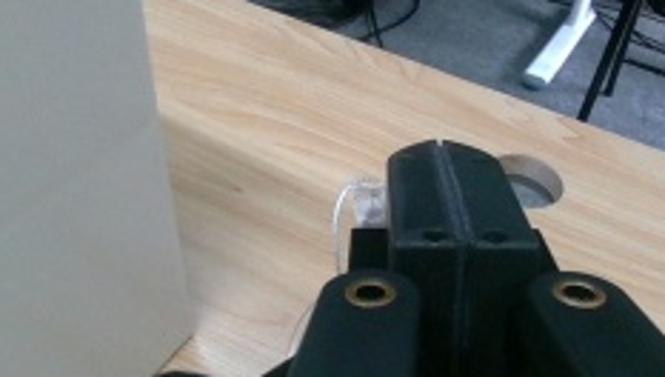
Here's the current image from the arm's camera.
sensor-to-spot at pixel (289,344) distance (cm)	29.3
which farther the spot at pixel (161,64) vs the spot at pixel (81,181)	spot at pixel (161,64)
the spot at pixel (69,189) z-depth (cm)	18.9
